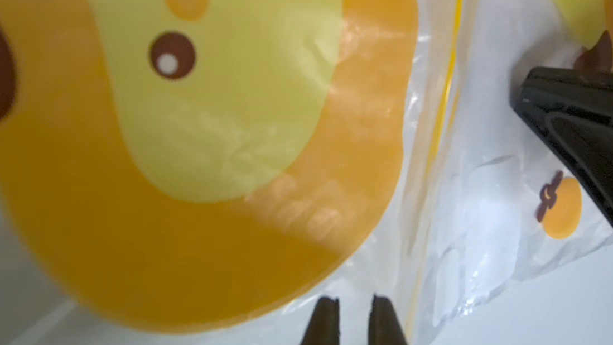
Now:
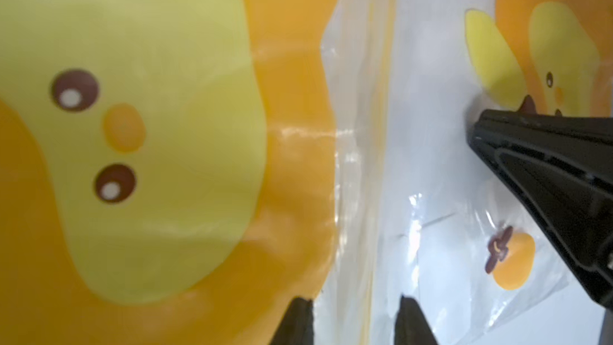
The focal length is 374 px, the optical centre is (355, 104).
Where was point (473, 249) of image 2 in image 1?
[526, 194]
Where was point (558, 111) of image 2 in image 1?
out of view
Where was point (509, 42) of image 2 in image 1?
out of view
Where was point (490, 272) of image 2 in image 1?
[539, 219]
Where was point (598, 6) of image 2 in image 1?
out of view
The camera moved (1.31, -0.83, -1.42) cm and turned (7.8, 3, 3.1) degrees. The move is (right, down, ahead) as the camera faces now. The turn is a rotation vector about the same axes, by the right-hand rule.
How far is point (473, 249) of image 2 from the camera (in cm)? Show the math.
Match in image 1: (526, 194)
Lens distortion: small, but non-square pixels can throw off triangulation
Estimated depth ≈ 17.4 cm
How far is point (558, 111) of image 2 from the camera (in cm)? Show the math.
Match in image 1: out of view, so can't triangulate
Estimated depth ≈ 19.6 cm
